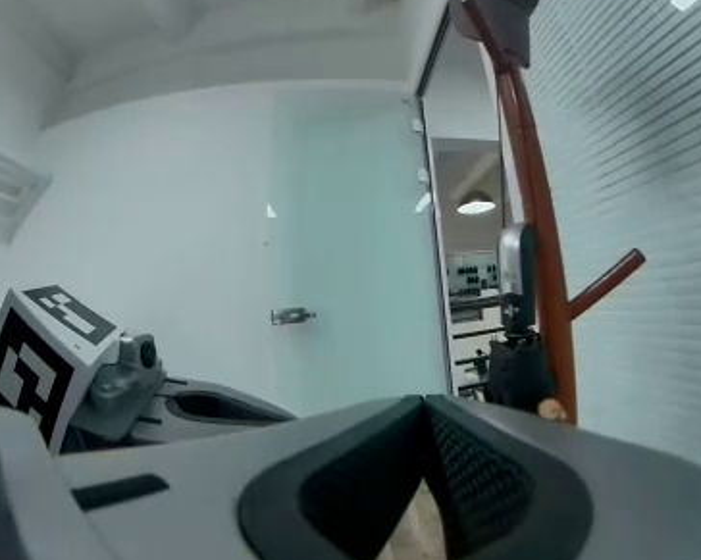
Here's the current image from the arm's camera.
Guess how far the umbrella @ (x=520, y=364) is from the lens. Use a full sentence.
The image puts the umbrella @ (x=520, y=364) at a depth of 21 cm.
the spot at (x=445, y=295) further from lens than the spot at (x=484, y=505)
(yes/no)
Yes
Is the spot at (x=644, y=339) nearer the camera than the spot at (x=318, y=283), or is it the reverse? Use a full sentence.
From the camera's viewpoint, the closer of the spot at (x=644, y=339) and the spot at (x=318, y=283) is the spot at (x=644, y=339).
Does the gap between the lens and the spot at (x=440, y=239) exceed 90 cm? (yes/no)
Yes
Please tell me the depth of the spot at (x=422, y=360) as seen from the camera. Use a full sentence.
Looking through the camera, the spot at (x=422, y=360) is about 148 cm away.
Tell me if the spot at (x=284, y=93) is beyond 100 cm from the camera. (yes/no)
Yes
